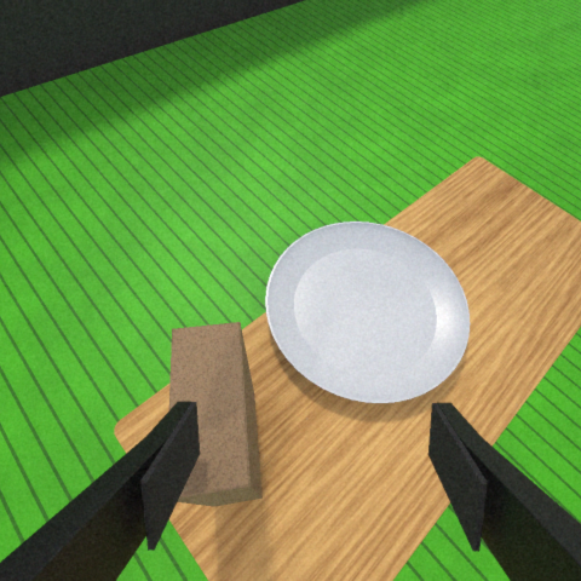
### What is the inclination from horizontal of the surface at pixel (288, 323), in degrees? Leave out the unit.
22

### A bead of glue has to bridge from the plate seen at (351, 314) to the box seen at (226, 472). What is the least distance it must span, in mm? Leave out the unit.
34

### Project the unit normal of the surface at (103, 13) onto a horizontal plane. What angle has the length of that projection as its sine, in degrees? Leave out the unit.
90

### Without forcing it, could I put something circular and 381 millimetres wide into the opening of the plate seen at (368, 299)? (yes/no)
no

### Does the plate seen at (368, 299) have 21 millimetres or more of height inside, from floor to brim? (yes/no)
no

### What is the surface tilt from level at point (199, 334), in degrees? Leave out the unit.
0

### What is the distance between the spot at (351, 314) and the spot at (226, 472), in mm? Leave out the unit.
202

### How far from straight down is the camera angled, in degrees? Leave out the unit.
31

